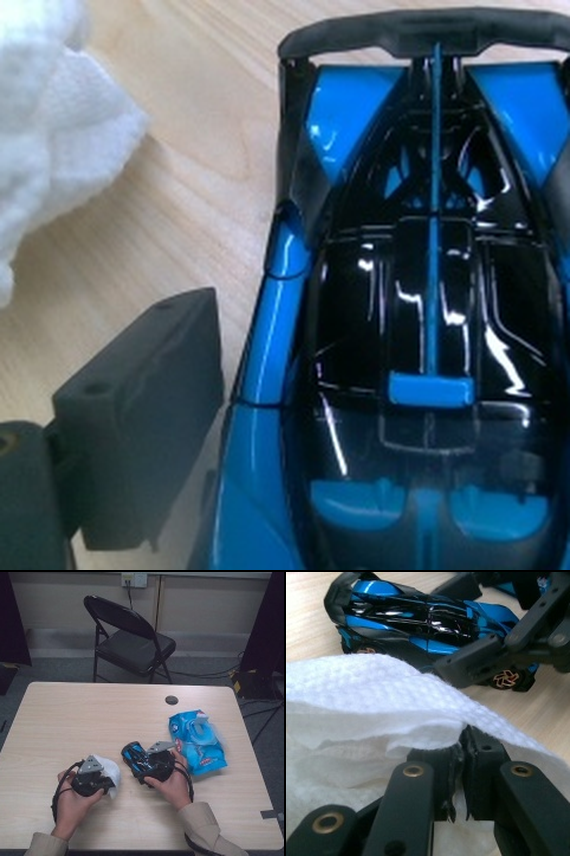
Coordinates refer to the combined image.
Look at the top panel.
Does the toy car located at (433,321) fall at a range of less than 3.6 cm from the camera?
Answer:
Nope
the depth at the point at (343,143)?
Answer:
9.4 cm
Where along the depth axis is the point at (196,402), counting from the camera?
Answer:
8.1 cm
